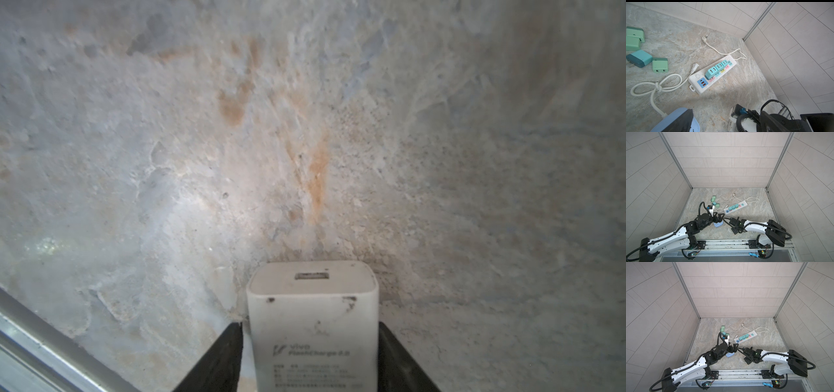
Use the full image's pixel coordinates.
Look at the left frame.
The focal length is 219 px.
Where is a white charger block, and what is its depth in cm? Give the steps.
Pixel: (312, 322)
Endpoints: (249, 325), (378, 325)
Apparent span = 378 - 249 = 129 px
Real span ≈ 4.4 cm
Distance = focal length * real span / apparent span = 219 * 4.4 / 129 = 7.5 cm
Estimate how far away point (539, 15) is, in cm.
7.9
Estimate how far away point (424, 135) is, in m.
0.087
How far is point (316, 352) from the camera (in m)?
0.076
